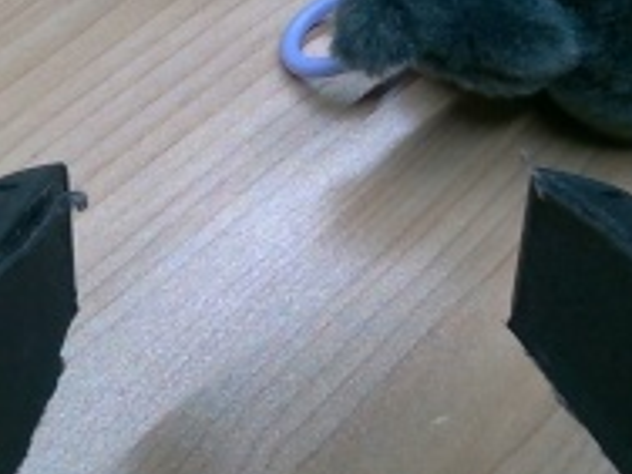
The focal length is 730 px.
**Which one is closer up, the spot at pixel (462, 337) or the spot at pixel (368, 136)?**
The spot at pixel (462, 337).

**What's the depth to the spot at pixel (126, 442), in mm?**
123 millimetres.

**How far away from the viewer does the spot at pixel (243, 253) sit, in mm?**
142 millimetres.

